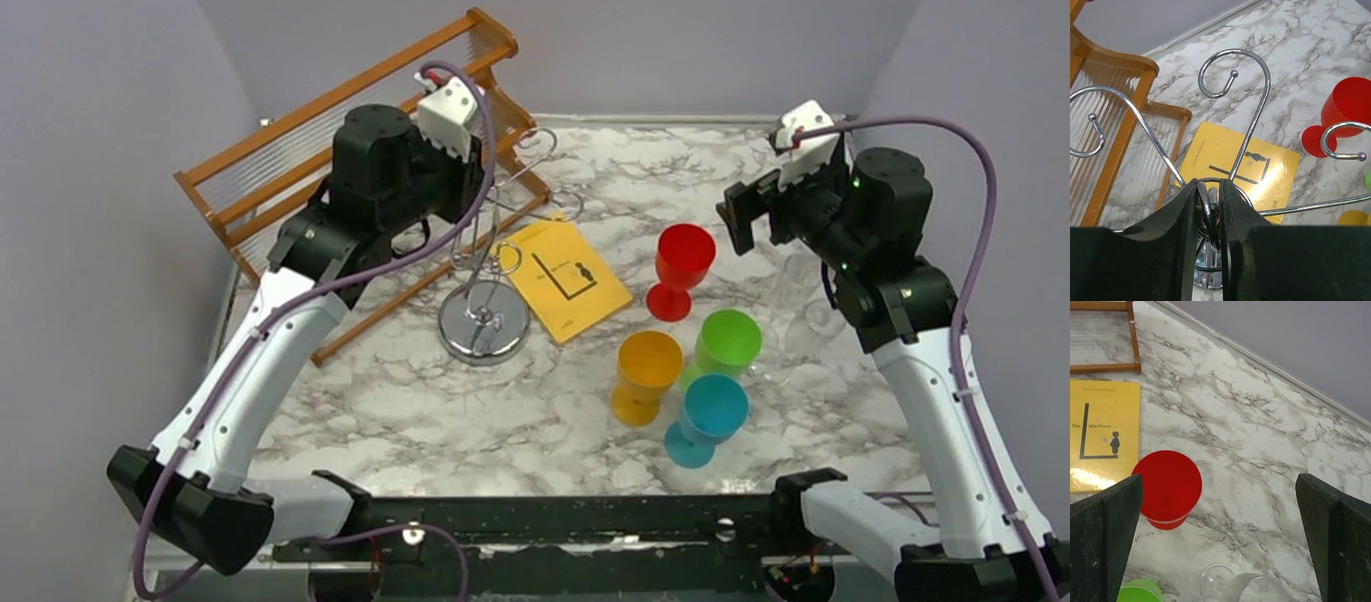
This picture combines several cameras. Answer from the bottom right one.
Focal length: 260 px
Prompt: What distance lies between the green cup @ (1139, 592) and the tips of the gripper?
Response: about 7.2 in

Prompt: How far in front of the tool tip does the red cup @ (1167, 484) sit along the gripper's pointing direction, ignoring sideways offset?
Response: about 2.9 in

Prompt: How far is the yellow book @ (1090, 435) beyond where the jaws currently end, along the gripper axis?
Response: about 8.7 in

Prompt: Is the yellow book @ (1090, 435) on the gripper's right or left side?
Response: left

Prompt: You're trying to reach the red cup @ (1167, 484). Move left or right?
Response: left

